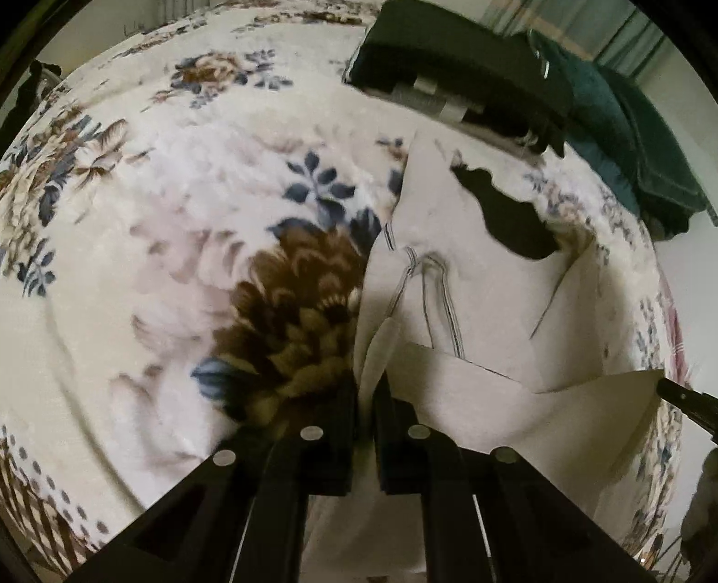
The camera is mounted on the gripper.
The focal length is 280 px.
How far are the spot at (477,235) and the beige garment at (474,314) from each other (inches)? The 3D distance between the spot at (477,235) and the beige garment at (474,314) comes to 3.1 inches.
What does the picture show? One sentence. A gripper is holding part of a beige garment that lies on a floral bedspread, with another gripper at the right edge.
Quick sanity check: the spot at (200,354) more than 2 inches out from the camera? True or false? True.
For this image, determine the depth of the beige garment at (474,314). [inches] Along the camera's viewing axis, the beige garment at (474,314) is 7.5 inches out.
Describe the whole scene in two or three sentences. A bed is covered with a cream spread printed with brown, pink and blue flowers, and a partly folded beige garment lies on it. Black gripper jaws reach in from the bottom, and another dark gripper holds the garment's corner at the right. Dark folded fabric sits at the far side of the bed, with a curtain behind it.
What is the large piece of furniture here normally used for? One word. Sleeping
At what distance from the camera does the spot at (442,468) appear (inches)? Along the camera's viewing axis, the spot at (442,468) is 2.2 inches out.
